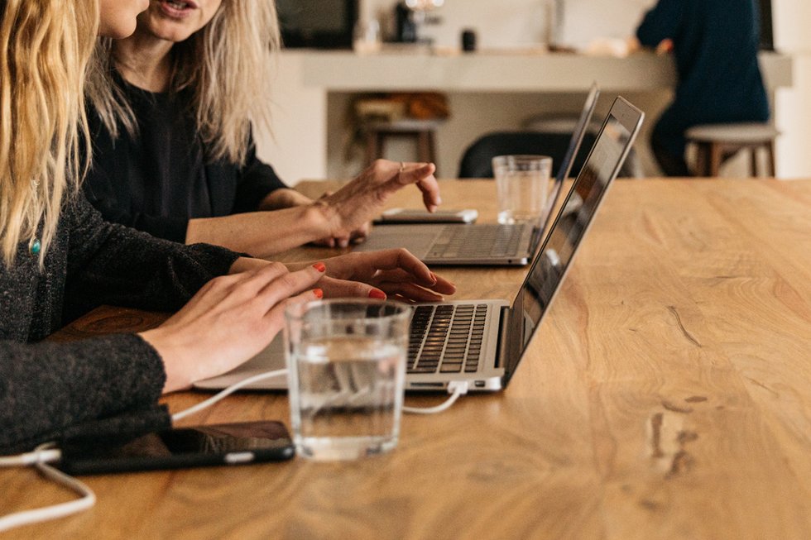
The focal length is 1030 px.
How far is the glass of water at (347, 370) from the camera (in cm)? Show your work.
Opposite edges: (348, 299), (347, 460)
Real span parallel to the image plane ~ 10.5 cm
Span in pixels = sqrt((348 - 347)**2 + (460 - 299)**2) = 161 px
Depth = focal length * real span / span in pixels = 1030 * 10.5 / 161 = 67.2 cm
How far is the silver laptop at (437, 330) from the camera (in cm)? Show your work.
Opposite edges: (196, 386), (644, 115)
Real span parallel to the image plane ~ 44.2 cm
Span in pixels = sqrt((644 - 196)**2 + (386 - 115)**2) = 524 px
Depth = focal length * real span / span in pixels = 1030 * 44.2 / 524 = 86.9 cm
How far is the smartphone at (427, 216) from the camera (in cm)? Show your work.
Opposite edges: (378, 216), (478, 215)
Real span parallel to the image plane ~ 17.1 cm
Span in pixels = sqrt((478 - 378)**2 + (216 - 215)**2) = 100 px
Depth = focal length * real span / span in pixels = 1030 * 17.1 / 100 = 176.1 cm
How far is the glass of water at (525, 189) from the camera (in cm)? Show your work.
Opposite edges: (522, 154), (522, 223)
Real span parallel to the image plane ~ 11.3 cm
Span in pixels = 223 - 154 = 69 px
Depth = focal length * real span / span in pixels = 1030 * 11.3 / 69 = 168.7 cm
